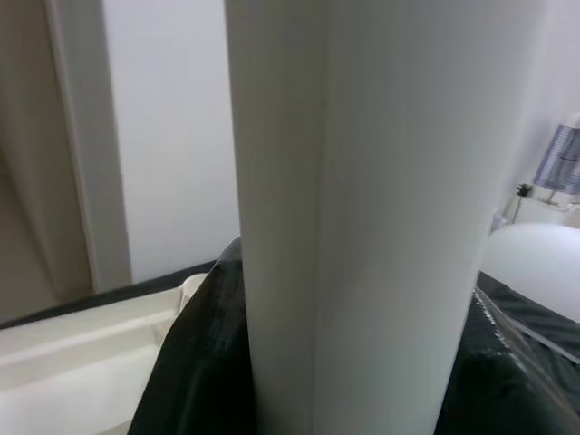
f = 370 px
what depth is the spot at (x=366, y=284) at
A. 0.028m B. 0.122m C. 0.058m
C
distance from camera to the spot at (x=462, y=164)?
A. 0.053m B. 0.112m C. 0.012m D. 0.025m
A
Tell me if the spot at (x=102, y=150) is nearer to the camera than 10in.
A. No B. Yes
A
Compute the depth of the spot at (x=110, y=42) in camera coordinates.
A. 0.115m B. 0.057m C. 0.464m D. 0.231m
C
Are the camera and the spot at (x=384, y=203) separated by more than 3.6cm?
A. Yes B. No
A
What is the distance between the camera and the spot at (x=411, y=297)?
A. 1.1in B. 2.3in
B
